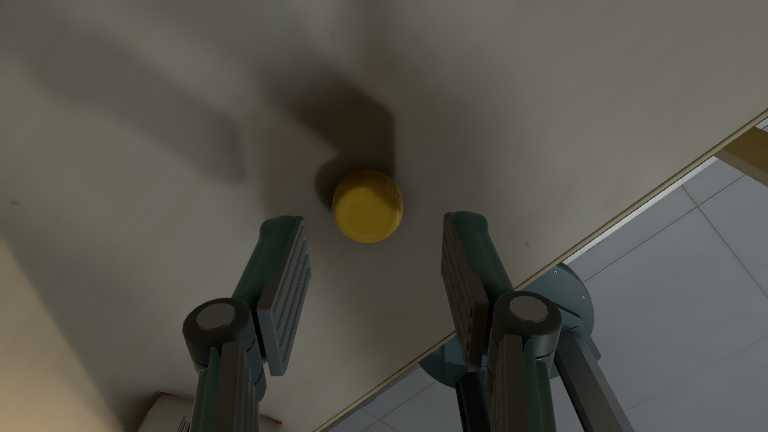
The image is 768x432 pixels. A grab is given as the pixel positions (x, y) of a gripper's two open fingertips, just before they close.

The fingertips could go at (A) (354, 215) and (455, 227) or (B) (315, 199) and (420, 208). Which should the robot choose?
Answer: B

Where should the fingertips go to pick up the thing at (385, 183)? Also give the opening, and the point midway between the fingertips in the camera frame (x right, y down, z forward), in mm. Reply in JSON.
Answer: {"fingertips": [[306, 199], [430, 204]], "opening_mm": 48, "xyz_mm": [-6, -5, 170]}

